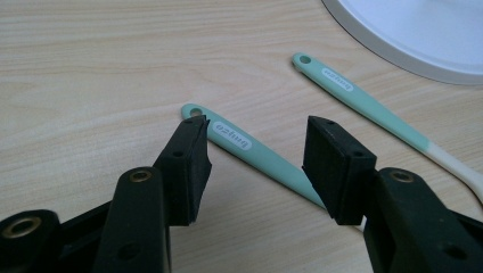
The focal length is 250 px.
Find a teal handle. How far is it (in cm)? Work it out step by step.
Location: (228, 137)
Endpoints: (249, 163), (261, 144)
Apparent size = sqrt((261 - 249)**2 + (163 - 144)**2) = 22 px
Actual size ~ 1.3 cm
Distance = focal length * actual size / apparent size = 250 * 1.3 / 22 = 14.8 cm
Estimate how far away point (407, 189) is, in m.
0.067
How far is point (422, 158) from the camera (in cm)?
15.9
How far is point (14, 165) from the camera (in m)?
0.120
